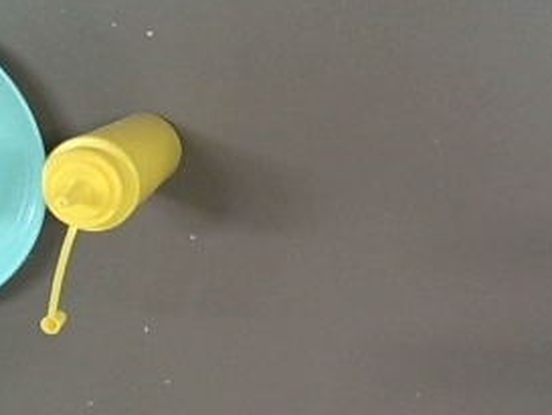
(1) If I'm looking through this camera, how far away is pixel (530, 7)? In inches, please. Round it. Use a full sentence.
Solution: The distance from the camera to pixel (530, 7) is 19 inches.
(2) Not the pixel distance, the real one: how far is pixel (409, 280) from pixel (415, 25)? In inches, please. Round it. Use a full sentence.
Solution: The 3D distance between pixel (409, 280) and pixel (415, 25) comes to 7 inches.
(3) What is the depth value of pixel (211, 341)? In inches, please. Round it. Use a full sentence.
Solution: The range from the camera to pixel (211, 341) is 22 inches.
(4) Distance of pixel (229, 102) from the lens? In inches, please. Round it. Use a full sentence.
Solution: The estimated depth of pixel (229, 102) from the camera is 21 inches.
(5) What's the range from the camera to pixel (415, 25)? In inches, please. Round it. Use a full sentence.
Solution: From the lens, pixel (415, 25) is about 20 inches away.
(6) Compute the depth of pixel (409, 280) in camera coordinates. In inches, please. Round it. Use a full sentence.
Solution: Pixel (409, 280) appears at a camera distance of 21 inches.
(7) Is the gap between the camera and pixel (532, 292) smaller than 10 inches? Reply YES or NO.
Solution: NO
(8) Tell me the distance from the camera to pixel (296, 106). In inches, please. Round it. Use a full sentence.
Solution: The distance between the lens and pixel (296, 106) is 20 inches.
